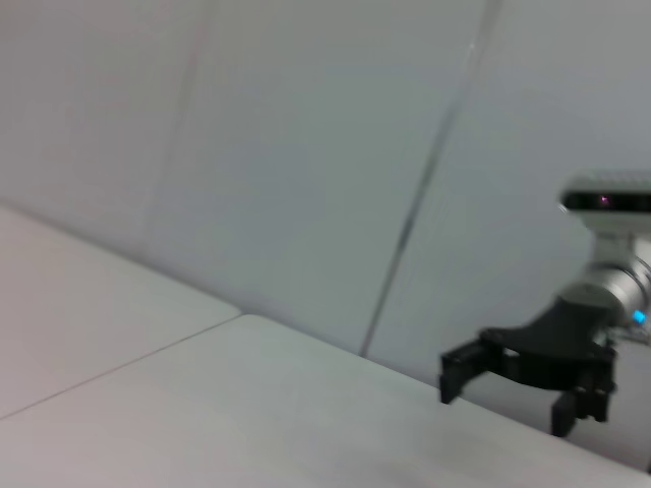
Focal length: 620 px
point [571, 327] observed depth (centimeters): 47
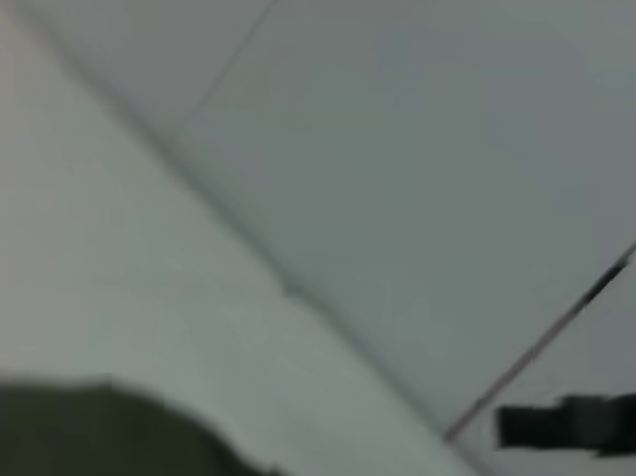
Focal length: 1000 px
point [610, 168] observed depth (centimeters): 77
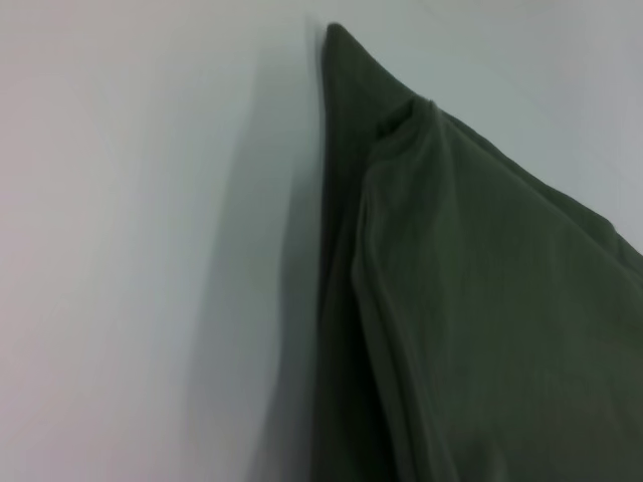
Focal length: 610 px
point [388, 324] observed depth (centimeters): 22
